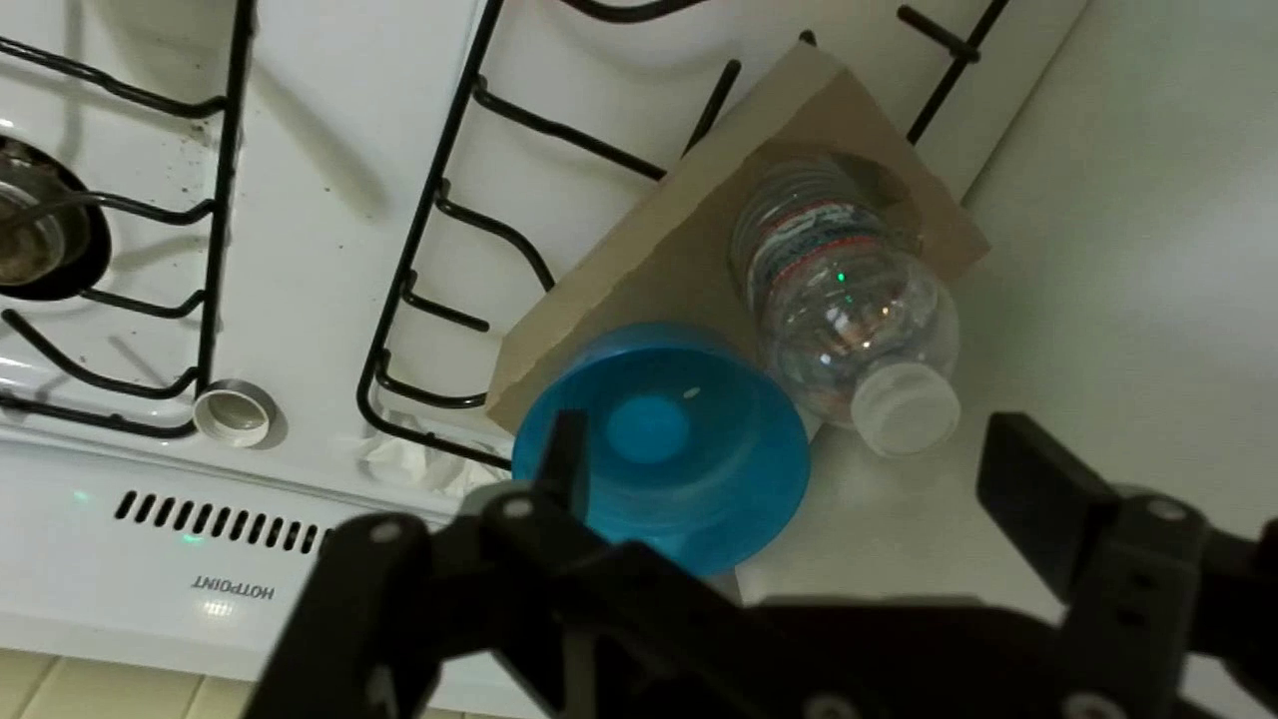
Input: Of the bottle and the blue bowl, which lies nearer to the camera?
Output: bottle
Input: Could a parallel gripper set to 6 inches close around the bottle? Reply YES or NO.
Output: YES
